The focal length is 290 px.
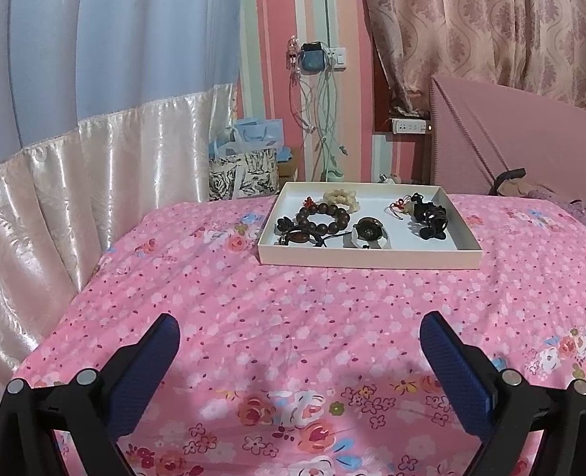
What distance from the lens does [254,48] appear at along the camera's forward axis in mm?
998

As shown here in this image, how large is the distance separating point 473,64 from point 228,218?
3.926ft

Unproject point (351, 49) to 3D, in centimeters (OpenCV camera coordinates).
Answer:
(22.7, -73.9, 97.2)

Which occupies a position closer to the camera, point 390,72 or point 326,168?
point 390,72

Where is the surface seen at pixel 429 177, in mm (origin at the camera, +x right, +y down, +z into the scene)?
(582, -258, 1144)

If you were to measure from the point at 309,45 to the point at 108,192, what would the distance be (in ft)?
2.985

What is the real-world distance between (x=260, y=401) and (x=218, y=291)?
163mm

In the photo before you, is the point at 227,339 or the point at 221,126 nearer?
the point at 227,339

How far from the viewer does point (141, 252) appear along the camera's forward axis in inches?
17.97

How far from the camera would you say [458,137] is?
995mm

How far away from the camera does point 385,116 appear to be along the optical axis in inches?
43.48

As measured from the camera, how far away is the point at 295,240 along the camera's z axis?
47.2 cm

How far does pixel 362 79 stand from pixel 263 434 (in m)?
1.184

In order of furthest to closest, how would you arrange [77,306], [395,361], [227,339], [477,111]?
[477,111] > [77,306] > [227,339] > [395,361]

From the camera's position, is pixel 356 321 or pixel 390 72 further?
pixel 390 72

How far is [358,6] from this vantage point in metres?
0.873

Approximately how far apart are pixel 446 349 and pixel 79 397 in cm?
11.3

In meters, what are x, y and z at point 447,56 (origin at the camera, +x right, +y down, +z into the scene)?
(0.633, -0.747, 0.921)

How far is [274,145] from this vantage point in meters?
1.053

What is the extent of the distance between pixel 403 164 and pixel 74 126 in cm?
121.0

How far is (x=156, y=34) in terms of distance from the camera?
47.6cm

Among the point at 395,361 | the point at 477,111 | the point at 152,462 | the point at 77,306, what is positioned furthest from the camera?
the point at 477,111

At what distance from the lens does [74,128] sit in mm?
331
